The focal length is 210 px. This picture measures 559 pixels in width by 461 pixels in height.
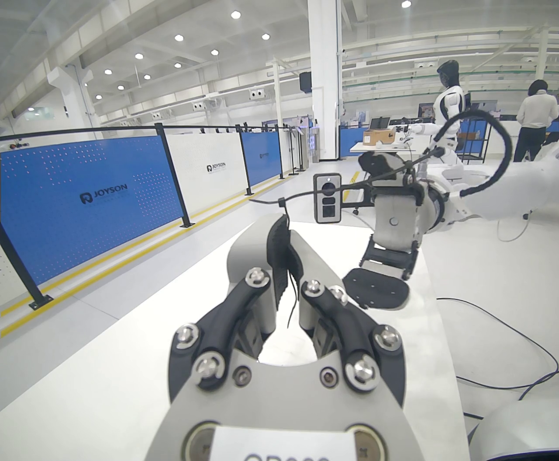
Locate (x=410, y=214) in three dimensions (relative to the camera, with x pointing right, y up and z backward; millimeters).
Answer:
(118, 16, -192)

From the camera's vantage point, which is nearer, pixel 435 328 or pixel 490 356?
pixel 435 328

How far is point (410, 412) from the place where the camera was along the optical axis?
0.24 metres

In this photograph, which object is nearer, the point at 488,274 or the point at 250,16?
the point at 488,274

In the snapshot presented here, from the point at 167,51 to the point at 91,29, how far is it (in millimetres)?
1433

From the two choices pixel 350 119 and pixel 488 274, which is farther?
pixel 350 119

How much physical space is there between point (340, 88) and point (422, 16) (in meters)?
2.06

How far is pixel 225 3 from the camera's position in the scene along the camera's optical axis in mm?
3781

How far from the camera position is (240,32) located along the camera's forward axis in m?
4.21

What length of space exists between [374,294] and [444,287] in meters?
1.43

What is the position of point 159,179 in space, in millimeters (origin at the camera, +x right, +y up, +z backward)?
(-1288, 533, -2118)

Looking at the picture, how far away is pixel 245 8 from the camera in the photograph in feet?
12.61

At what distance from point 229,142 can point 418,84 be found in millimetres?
4570

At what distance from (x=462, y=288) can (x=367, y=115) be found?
516.6 centimetres

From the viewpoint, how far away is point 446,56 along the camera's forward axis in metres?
3.92

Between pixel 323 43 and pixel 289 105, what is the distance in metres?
1.54

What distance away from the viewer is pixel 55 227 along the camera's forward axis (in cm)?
141.6

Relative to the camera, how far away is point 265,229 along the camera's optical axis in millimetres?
106

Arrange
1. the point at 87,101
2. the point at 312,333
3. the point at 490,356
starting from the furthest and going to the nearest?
the point at 87,101 → the point at 490,356 → the point at 312,333

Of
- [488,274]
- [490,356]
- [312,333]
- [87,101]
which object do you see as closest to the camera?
[312,333]

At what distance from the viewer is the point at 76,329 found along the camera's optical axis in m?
1.19

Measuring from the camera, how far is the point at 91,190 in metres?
1.59

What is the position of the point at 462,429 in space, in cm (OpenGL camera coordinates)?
(20.7, -23.1, -21.1)
